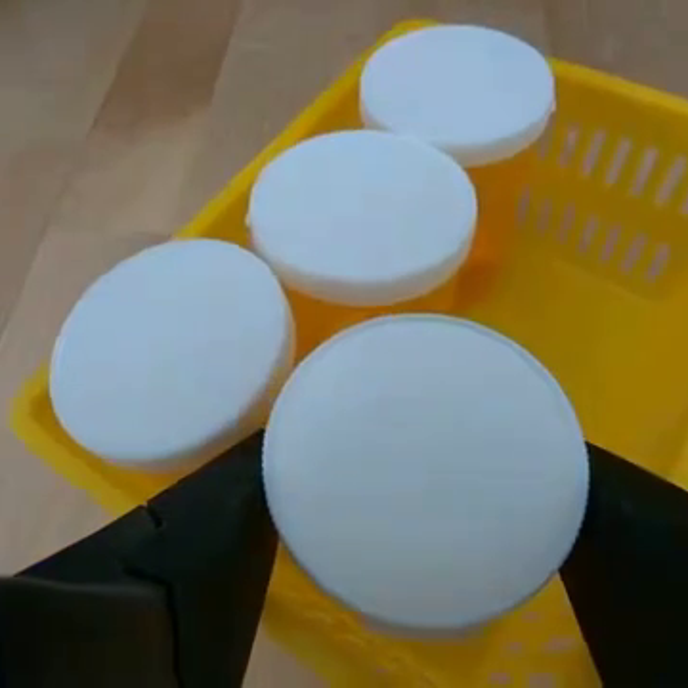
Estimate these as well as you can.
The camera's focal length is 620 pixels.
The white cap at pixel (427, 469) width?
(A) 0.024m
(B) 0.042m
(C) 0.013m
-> B
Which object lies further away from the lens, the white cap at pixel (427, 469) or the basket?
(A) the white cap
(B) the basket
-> B
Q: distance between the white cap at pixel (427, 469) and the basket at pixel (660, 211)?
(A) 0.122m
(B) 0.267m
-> A
